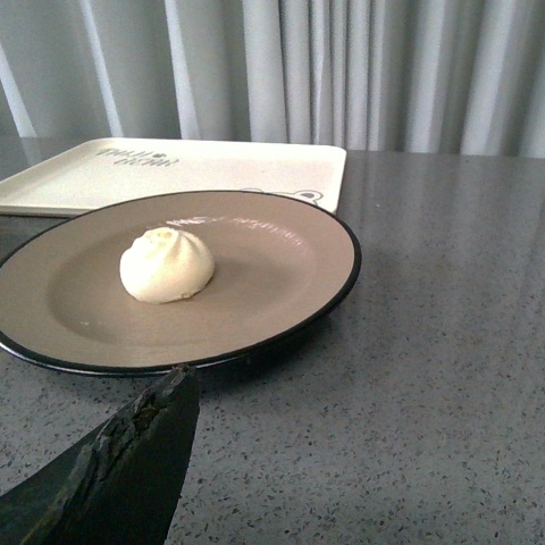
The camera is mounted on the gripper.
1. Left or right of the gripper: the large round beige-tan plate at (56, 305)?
left
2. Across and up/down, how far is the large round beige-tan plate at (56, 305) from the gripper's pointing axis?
left by 0.169 m, down by 0.074 m
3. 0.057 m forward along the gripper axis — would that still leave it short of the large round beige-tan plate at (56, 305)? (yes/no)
yes
